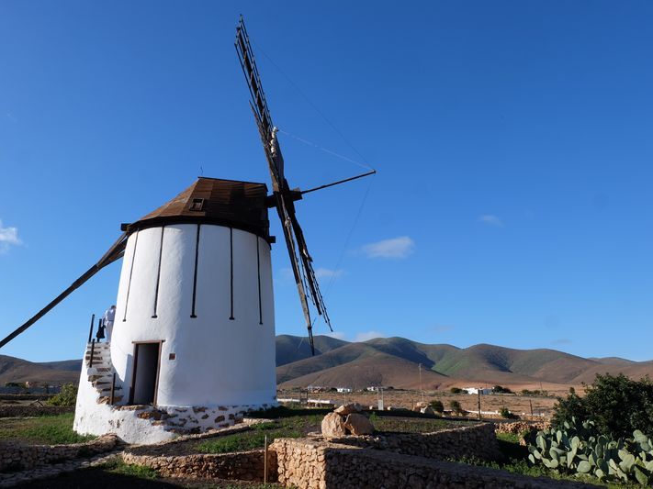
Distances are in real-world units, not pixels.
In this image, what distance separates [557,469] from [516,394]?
1845 inches

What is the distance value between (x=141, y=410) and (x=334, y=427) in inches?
292

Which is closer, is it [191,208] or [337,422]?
[337,422]

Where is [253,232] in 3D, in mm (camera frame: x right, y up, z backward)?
(-2990, 486, -18989)

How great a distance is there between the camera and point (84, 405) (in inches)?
645

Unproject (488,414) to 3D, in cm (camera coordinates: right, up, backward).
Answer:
(987, -1039, -2873)

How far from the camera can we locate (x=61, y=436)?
1582 centimetres

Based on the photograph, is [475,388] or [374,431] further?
[475,388]

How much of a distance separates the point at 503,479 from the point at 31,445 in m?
12.0

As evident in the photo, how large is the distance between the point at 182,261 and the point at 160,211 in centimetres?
282

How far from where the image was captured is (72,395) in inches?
1086

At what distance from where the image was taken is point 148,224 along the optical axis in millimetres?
18171

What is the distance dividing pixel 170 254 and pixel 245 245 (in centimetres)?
286

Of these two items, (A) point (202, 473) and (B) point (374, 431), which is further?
(B) point (374, 431)

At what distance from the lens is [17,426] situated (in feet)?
59.1

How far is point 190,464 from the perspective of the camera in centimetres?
1022

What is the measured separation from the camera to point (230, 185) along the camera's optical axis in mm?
20478

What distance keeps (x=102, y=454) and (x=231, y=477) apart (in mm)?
5446

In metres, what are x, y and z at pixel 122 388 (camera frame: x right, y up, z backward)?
(-7.19, -5.08, -16.45)

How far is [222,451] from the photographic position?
11.1 meters

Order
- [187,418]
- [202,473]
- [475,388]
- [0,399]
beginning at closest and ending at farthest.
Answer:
[202,473], [187,418], [0,399], [475,388]

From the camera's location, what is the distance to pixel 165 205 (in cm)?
1947

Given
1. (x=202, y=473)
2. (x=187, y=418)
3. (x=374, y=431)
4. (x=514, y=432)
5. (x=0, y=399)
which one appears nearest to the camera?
(x=202, y=473)
